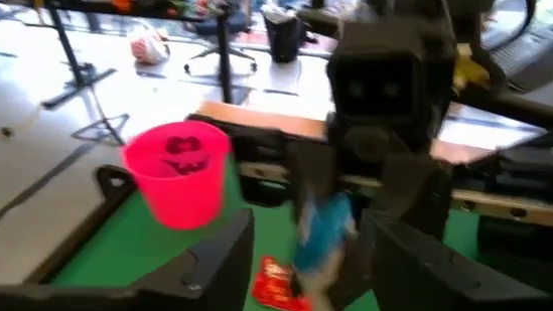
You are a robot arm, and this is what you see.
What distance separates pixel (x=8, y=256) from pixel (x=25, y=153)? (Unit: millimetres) about 842 mm
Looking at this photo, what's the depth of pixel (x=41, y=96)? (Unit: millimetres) about 2576 mm
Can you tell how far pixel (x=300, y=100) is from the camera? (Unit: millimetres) about 2568 mm
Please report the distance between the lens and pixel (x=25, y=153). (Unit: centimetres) about 199.7 cm
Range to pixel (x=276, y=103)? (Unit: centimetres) about 251.6 cm
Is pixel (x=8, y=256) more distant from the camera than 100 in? nope
